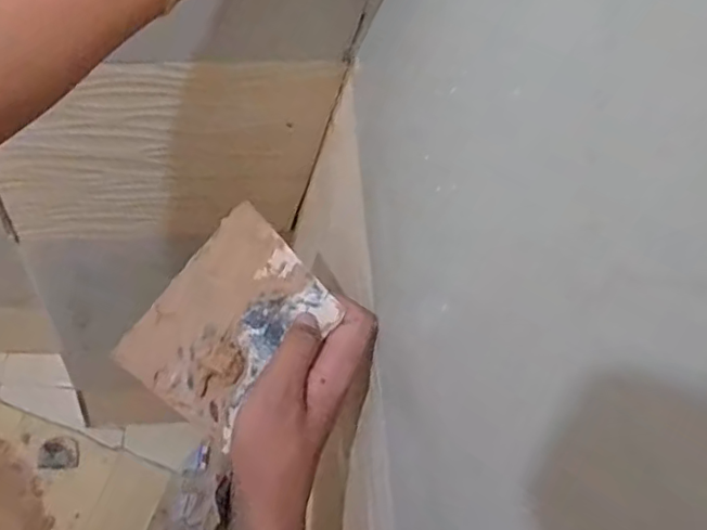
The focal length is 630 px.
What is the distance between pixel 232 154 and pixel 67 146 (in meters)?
0.162

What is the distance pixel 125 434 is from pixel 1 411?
0.935 feet

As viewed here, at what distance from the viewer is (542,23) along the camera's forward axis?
598mm

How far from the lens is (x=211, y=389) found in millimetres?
397

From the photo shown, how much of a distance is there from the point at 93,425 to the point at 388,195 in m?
1.081

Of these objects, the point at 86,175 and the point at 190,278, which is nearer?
the point at 190,278

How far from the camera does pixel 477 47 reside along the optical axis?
63.0 centimetres

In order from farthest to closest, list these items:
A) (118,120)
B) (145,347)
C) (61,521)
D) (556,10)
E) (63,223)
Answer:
(61,521)
(63,223)
(556,10)
(118,120)
(145,347)

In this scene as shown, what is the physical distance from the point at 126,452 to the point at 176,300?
115.3 centimetres

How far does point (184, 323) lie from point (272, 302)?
5.9cm

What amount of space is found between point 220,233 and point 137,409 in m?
1.166

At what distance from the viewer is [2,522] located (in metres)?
1.297

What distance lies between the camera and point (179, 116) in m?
0.548

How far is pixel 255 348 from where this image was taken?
0.401m

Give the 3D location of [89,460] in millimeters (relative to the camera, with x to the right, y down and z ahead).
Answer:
(-588, 427, 1400)

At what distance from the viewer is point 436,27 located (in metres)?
0.653

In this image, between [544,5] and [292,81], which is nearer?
[292,81]

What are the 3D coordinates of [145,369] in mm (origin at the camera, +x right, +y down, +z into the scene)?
(-134, 66, 403)

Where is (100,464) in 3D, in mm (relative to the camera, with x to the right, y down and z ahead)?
(-564, 435, 1402)

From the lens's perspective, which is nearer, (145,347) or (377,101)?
(145,347)

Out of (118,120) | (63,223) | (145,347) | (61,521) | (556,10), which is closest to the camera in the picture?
(145,347)

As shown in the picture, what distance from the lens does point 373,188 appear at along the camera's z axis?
0.677 m

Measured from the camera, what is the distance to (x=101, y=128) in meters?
0.539
